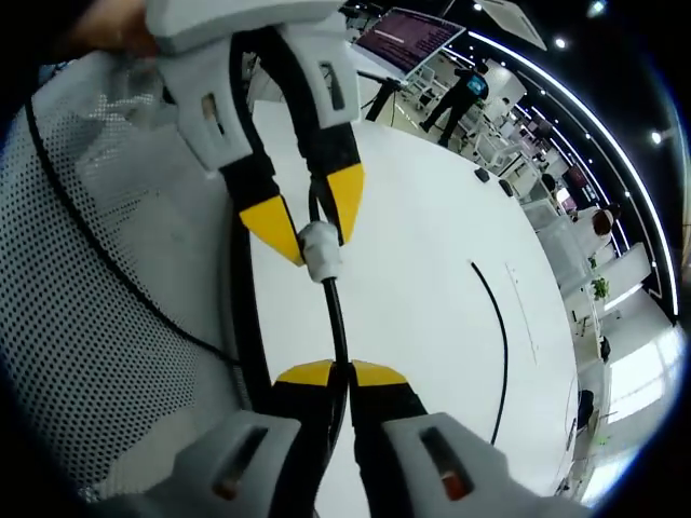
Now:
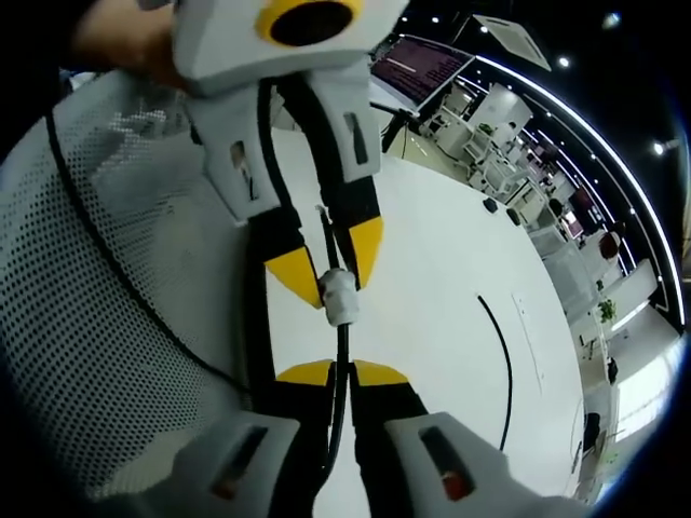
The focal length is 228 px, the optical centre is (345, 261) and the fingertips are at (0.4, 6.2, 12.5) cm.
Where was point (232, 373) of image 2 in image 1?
[222, 347]
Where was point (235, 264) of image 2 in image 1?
[221, 244]
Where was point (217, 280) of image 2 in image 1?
[203, 257]
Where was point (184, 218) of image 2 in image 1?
[170, 201]
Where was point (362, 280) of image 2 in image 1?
[345, 233]
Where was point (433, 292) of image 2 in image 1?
[424, 258]
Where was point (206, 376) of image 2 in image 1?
[197, 352]
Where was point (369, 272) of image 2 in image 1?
[352, 224]
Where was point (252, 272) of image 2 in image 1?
[237, 248]
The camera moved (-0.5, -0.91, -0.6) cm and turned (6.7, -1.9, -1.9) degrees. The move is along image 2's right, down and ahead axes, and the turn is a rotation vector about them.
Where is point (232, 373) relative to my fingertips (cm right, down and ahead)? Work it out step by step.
Match in image 1: (222, 347)
Lens distortion: large, but it mostly cancels out here
Without the rotation = (222, 347) rotated by (-6.7, 1.9, 1.9) degrees = (222, 373)
Parallax in x = 222 − 232 = -10 px
Pixels from centre = 222 − 345 = -123 px
Depth = (focal length × move right − pixels from centre × move ahead) ÷ parallax = (228 × (-0.5) − (-123) × (-0.6)) ÷ (-10) = (-114 − 73.8) ÷ (-10) = -187.8 ÷ (-10) = 18.8 cm
Right of the camera ≈ -11.3 cm
Down from the camera ≈ 11.3 cm
From the fingertips = (right, down, depth) − fingertips = (-11.3, 11.3, 18.8) − (0.4, 6.2, 12.5) = (-11.7, 5.1, 6.3) cm
Between the fingers? no
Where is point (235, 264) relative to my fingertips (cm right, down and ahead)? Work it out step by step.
Match in image 1: (221, 244)
Lens distortion: too large to triangulate
Depth ≈ 25.0 cm
Right of the camera ≈ -13.0 cm
Down from the camera ≈ 0.4 cm
From the fingertips = (right, down, depth) − fingertips = (-13.0, 0.4, 25.0) − (0.4, 6.2, 12.5) = (-13.4, -5.8, 12.5) cm
Between the fingers? no
